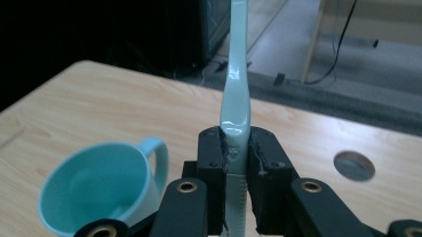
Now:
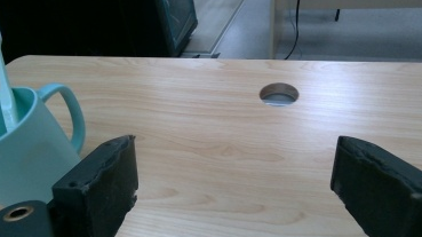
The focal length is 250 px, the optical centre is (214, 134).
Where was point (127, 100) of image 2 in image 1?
[196, 140]
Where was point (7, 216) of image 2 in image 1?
on the gripper
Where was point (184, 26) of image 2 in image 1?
[219, 28]
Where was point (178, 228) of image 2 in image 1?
out of view
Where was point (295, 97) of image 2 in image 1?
[370, 171]
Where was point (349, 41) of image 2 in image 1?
[385, 72]
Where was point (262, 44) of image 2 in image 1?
[295, 59]
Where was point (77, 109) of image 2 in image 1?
[165, 161]
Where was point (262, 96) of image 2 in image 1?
[335, 163]
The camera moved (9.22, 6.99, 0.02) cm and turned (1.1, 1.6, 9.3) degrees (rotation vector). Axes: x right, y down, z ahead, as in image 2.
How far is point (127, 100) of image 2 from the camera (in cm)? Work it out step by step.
In image 1: (196, 140)
Lens distortion: small
Without the rotation = (196, 140) rotated by (-1.1, -1.6, -9.3) degrees = (191, 148)
Parallax in x = 191 − 127 = 64 px
Pixels from centre = 191 − 214 = -23 px
Depth = (focal length × move right − pixels from centre × move ahead) / parallax = (250 × 9.22 − (-23) × 0.02) / 64 = (2305 − (-0.46)) / 64 = 2305.46 / 64 = 36.0 cm
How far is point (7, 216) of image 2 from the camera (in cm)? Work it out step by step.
In image 1: it moves with the camera, so can't triangulate
Estimated depth ≈ 5.8 cm
